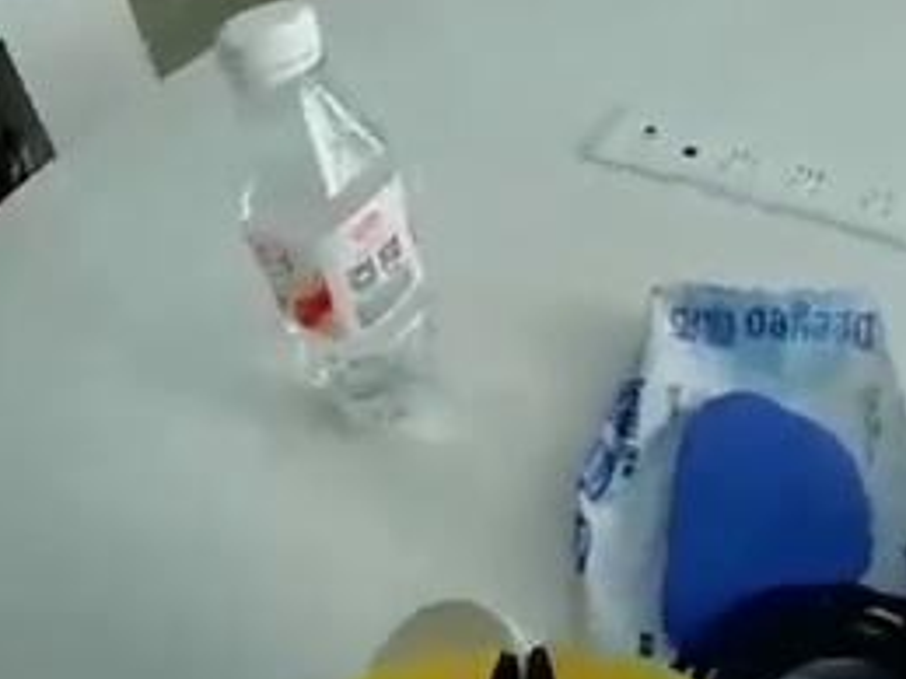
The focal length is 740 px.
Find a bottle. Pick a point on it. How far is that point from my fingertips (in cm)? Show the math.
Where the fingertips would meet: at (563, 614), depth ≈ 12.8 cm
Bottle: at (323, 201), depth ≈ 25.3 cm
Forward = object depth - fingertip depth = 25.3 - 12.8 = 12.5 cm
Right of the fingertips ≈ -7.4 cm
Down from the fingertips ≈ -9.5 cm
Straight-line distance = sqrt(forward^2 + right^2 + down^2) = sqrt(12.5^2 + (-7.4)^2 + (-9.5)^2) = 17.4 cm
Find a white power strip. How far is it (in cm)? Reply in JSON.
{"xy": [806, 183], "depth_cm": 43.9}
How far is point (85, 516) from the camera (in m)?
0.33
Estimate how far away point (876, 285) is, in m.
0.37
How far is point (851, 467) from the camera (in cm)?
26.7
